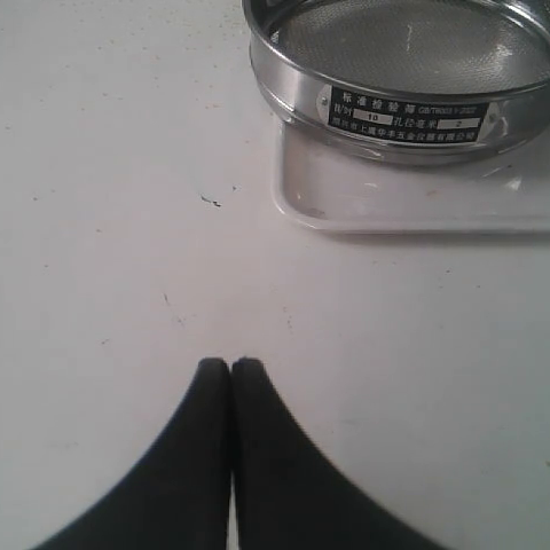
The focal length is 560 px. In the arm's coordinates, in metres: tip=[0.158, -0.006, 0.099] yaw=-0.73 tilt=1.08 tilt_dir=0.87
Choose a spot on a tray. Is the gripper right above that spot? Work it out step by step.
Tray: at (407, 205)
Spot straight below the gripper: (239, 538)
Gap right in the image ≈ 0.091 m
Gap up in the image ≈ 0.161 m
Image right, in the arm's axes = (cos(yaw), sin(yaw)) = (cos(-0.73), sin(-0.73)) = (0.745, -0.667)
Image up, in the arm's axes = (-sin(yaw), cos(yaw)) = (0.667, 0.745)
Move = gap right · image right + gap up · image up = 0.091 · (0.745, -0.667) + 0.161 · (0.667, 0.745) = (0.175, 0.059) m
New position = tip + move = (0.158, -0.006) + (0.175, 0.059) = (0.333, 0.053) m
Length of the move = √(0.175² + 0.059²) = 0.185 m
Lined up (within 0.02 m)? 0.185 ≥ 0.02, so no
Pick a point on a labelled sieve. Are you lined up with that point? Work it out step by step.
Labelled sieve: at (406, 115)
Spot straight below the gripper: (239, 538)
Gap right in the image ≈ 0.070 m
Gap up in the image ≈ 0.134 m
Image right, in the arm's axes = (cos(yaw), sin(yaw)) = (cos(-0.73), sin(-0.73)) = (0.745, -0.667)
Image up, in the arm's axes = (-sin(yaw), cos(yaw)) = (0.667, 0.745)
Move = gap right · image right + gap up · image up = 0.070 · (0.745, -0.667) + 0.134 · (0.667, 0.745) = (0.142, 0.053) m
New position = tip + move = (0.158, -0.006) + (0.142, 0.053) = (0.300, 0.047) m
Length of the move = √(0.142² + 0.053²) = 0.152 m
Lined up (within 0.02 m)? 0.152 ≥ 0.02, so no
